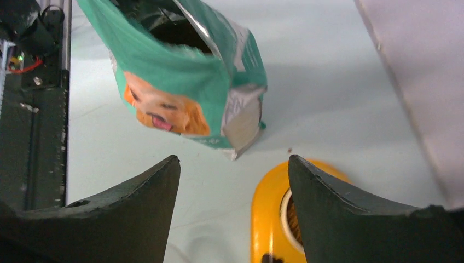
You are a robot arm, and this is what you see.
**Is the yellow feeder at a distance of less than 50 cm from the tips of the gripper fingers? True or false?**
True.

